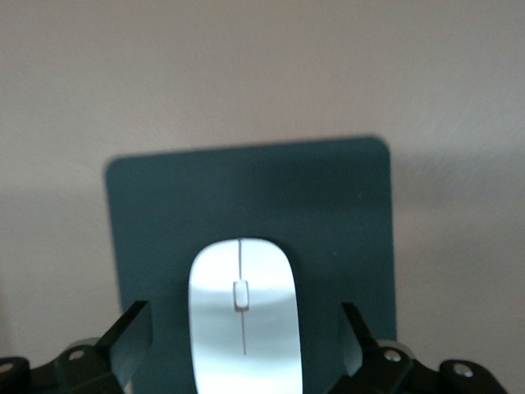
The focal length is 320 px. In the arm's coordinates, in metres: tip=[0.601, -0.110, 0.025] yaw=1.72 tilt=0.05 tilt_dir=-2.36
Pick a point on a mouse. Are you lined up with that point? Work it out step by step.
Mouse: pixel (244, 338)
Spot straight below the gripper: (245, 320)
Gap right in the image: about 0.000 m
Gap up in the image: about -0.009 m
Image right, in the arm's axes = (cos(yaw), sin(yaw)) = (cos(1.72), sin(1.72)) = (-0.149, 0.989)
Image up, in the arm's axes = (-sin(yaw), cos(yaw)) = (-0.989, -0.149)
Move = gap right * image right + gap up * image up = 0.000 * (-0.149, 0.989) + (-0.009) * (-0.989, -0.149) = (0.009, 0.001) m
Target = tip + move = (0.601, -0.110) + (0.009, 0.001) = (0.610, -0.109) m
Length of the move = sqrt(0.009^2 + 0.001^2) = 0.009 m
Lined up (within 0.02 m)? 0.009 < 0.02, so yes
